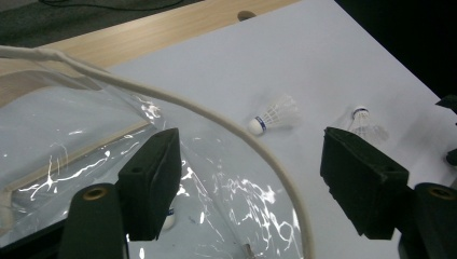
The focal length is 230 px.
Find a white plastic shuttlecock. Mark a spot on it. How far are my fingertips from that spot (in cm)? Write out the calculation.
Where the fingertips would meet: at (248, 145), depth: about 11.4 cm
White plastic shuttlecock: at (281, 114), depth: about 36.2 cm
Ahead = object depth - fingertip depth = 36.2 - 11.4 = 24.8 cm
Right of the fingertips: about 7.2 cm
Down from the fingertips: about -3.0 cm
Straight-line distance = sqrt(ahead^2 + right^2 + down^2) = sqrt(24.8^2 + 7.2^2 + (-3.0)^2) = 26.0 cm
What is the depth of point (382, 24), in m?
0.600
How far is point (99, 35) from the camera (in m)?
0.420
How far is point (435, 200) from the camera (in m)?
0.061
